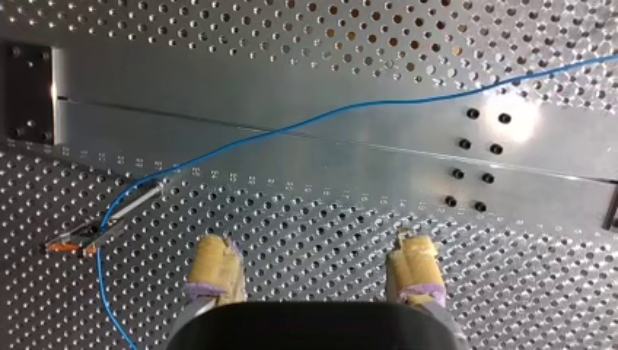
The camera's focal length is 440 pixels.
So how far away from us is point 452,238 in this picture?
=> 46.2 centimeters
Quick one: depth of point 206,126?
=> 44.7 centimeters
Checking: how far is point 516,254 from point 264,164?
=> 28.0 centimeters
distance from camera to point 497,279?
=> 47.0 centimeters
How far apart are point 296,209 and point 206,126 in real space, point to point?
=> 12.7 centimeters
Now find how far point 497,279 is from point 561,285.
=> 6.9 centimeters
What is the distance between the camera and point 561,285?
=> 47.0 centimeters
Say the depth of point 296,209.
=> 46.5 centimeters
